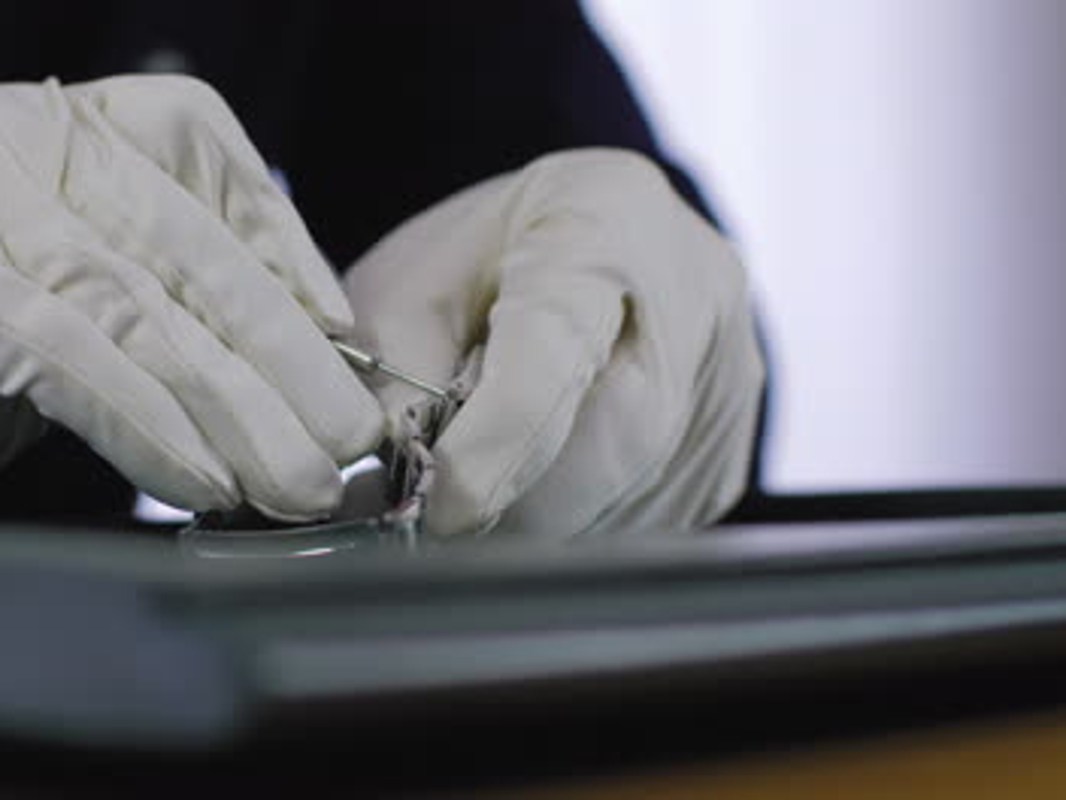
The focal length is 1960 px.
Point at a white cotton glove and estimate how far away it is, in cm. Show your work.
Pixel: (570, 350)
Edges: (425, 213), (731, 504)
Span in the image = √((731 - 425)² + (504 - 213)²) = 422 px
Real span ≈ 10.5 cm
Distance from the camera = focal length · real span / span in the image = 1960 · 10.5 / 422 = 48.8 cm
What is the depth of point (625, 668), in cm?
26.7
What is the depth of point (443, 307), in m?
0.516
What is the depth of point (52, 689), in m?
0.257
